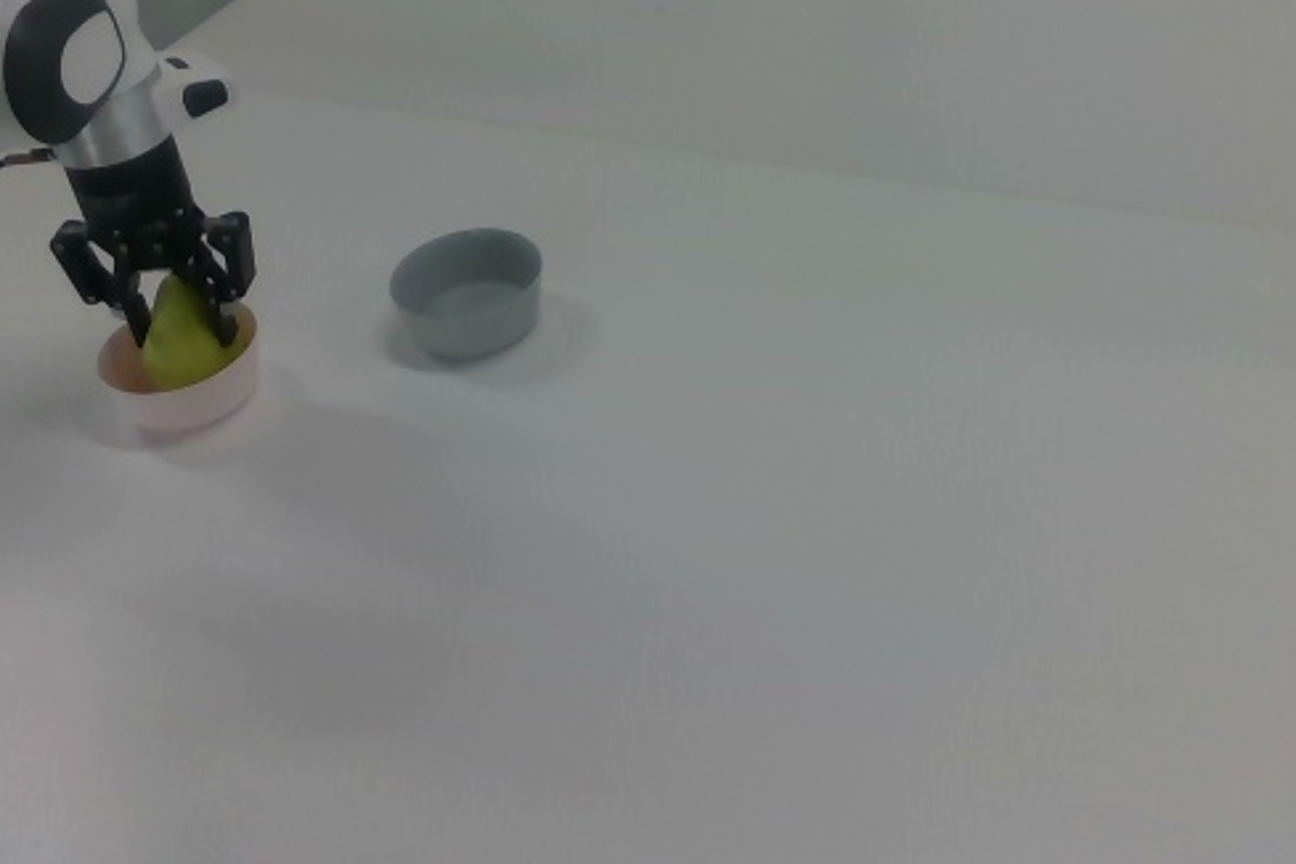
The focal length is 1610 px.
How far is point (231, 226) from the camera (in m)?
1.136
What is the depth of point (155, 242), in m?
1.133
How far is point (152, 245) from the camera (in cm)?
113.5
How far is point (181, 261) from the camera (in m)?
1.143
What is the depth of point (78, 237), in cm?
115.8
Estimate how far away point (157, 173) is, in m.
1.101
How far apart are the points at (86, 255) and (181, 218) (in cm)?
9.4
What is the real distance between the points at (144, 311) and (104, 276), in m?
0.039
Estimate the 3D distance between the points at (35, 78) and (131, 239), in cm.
22.6
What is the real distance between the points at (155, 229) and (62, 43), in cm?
21.7
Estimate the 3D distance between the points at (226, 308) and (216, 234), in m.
0.065
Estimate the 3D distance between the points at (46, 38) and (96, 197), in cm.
17.7
